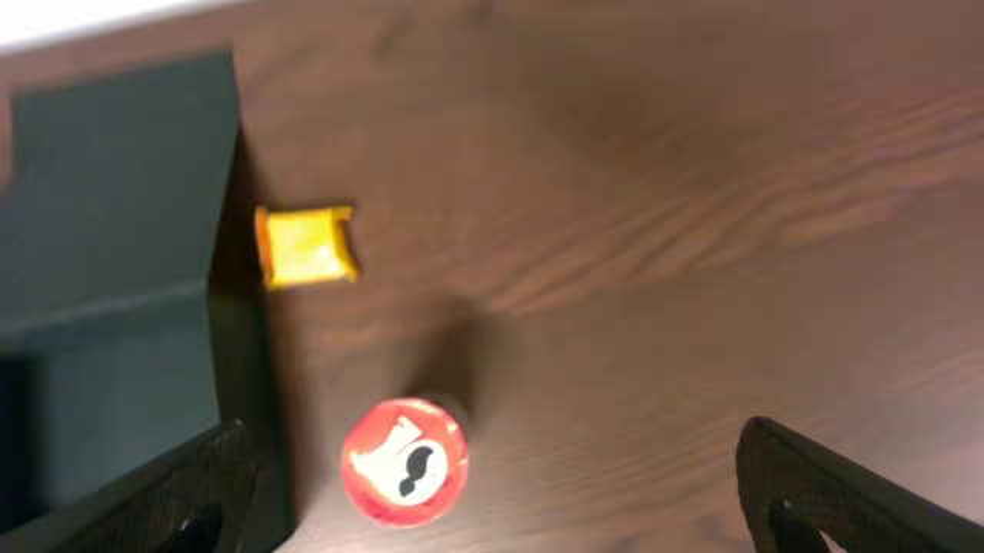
(1) Judged from the camera's view, is the sentence 'the yellow foil snack packet at (302,243) is not on the gripper's left' false or true?
Solution: false
(2) If the next step is backing off from the yellow foil snack packet at (302,243), which way, left or right in the camera image, should the gripper head?
Solution: right
